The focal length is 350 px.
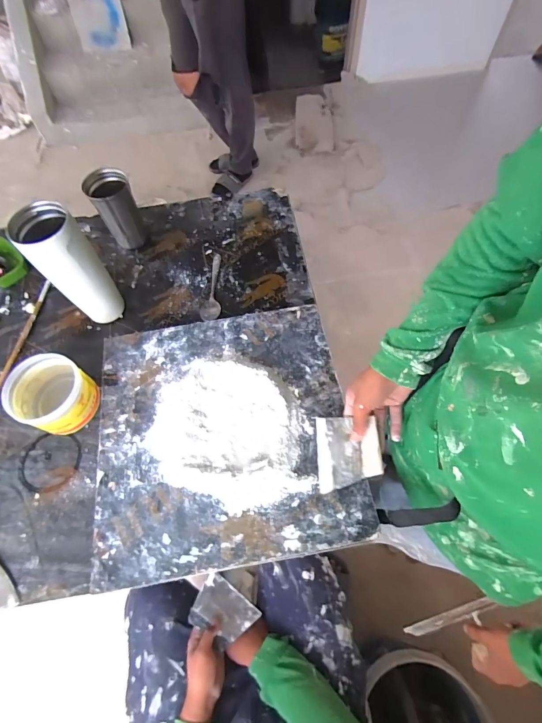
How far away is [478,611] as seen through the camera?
22.35 inches

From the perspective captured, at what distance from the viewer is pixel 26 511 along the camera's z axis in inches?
21.79

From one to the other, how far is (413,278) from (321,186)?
27.83 inches

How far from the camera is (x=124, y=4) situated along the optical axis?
6.246 feet

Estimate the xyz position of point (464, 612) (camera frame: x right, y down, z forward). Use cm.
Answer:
(31.2, 40.6, 57.2)

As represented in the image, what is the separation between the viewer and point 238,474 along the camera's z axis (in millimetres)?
522

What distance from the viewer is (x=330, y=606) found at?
30.08 inches

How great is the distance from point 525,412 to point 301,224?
159.8 cm

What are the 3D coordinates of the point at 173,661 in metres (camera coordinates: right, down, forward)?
(-0.198, 0.612, 0.721)

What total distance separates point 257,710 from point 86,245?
2.943 feet

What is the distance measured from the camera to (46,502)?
558mm

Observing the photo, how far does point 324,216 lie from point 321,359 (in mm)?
1399

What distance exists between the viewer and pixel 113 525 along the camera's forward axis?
0.520m

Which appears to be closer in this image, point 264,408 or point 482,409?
point 482,409

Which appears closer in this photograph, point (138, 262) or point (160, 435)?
point (160, 435)

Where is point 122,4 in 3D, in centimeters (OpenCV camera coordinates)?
(-78.4, -188.9, 187.3)

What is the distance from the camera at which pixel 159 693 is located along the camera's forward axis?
2.284 feet

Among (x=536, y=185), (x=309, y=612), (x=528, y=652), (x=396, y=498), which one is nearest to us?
(x=536, y=185)

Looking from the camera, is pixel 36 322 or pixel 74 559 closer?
pixel 74 559

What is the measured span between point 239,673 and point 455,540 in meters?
0.578

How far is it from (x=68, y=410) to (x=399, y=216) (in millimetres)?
1868

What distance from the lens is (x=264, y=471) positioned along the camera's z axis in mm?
519

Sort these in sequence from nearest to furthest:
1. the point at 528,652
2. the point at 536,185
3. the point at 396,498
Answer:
the point at 536,185, the point at 528,652, the point at 396,498
